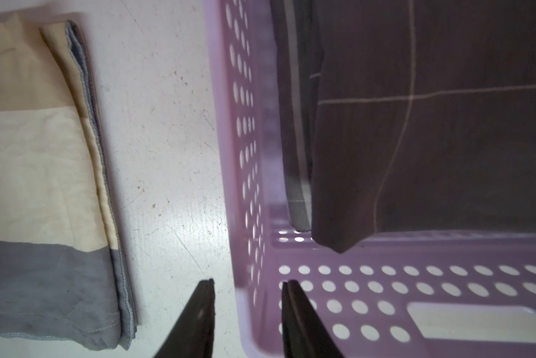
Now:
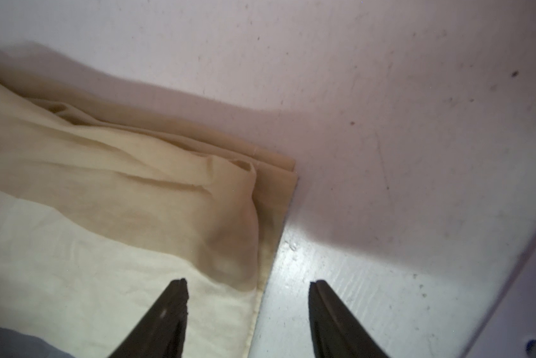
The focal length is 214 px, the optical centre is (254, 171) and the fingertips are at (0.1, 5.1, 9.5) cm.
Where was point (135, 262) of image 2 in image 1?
[2, 123]
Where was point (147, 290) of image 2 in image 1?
[18, 142]
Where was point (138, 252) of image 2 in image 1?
[0, 115]
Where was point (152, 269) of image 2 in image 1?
[13, 126]
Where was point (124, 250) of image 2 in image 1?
out of view
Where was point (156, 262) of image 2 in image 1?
[14, 119]
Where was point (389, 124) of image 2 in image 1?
out of view
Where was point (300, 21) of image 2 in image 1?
out of view
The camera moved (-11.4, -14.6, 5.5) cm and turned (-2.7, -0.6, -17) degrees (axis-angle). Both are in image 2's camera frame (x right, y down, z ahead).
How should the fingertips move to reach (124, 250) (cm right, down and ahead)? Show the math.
Match in image 1: out of view, so can't triangulate
Estimated depth ≈ 12.3 cm
Right of the camera ≈ -7.5 cm
Down from the camera ≈ 4.2 cm
Offset = (right, down, depth) - fingertips = (-7.5, 4.2, 12.3) - (0.1, 5.1, 9.5) = (-7.6, -0.9, 2.8) cm
Would the fingertips close on that exact spot? no
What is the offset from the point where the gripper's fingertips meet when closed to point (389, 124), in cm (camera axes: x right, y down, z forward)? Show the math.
Match in image 1: out of view, so can't triangulate
Estimated depth ≈ 9.6 cm
Right of the camera = (x - centre x) · depth / focal length = (389 - 254) · 9.6 / 214 = 6.1 cm
Down from the camera = (y - centre y) · depth / focal length = (124 - 171) · 9.6 / 214 = -2.1 cm
Offset = (right, down, depth) - fingertips = (6.1, -2.1, 9.6) - (0.1, 5.1, 9.5) = (6.0, -7.2, 0.1) cm
Would the fingertips close on that exact spot? no
